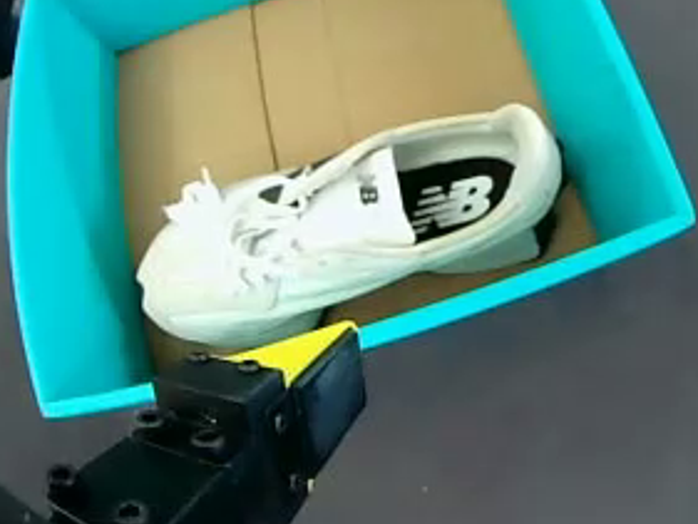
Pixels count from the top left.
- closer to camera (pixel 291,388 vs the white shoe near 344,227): pixel 291,388
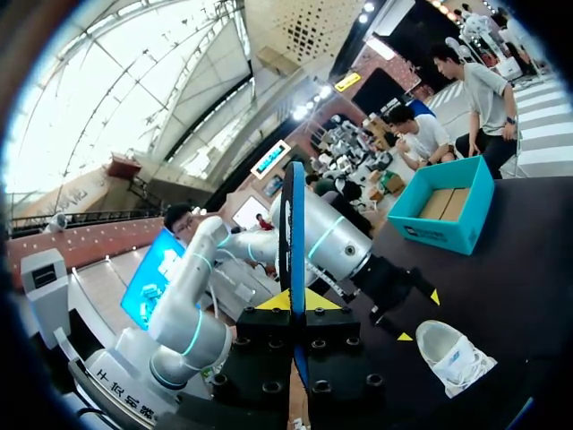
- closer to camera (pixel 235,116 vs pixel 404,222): pixel 404,222
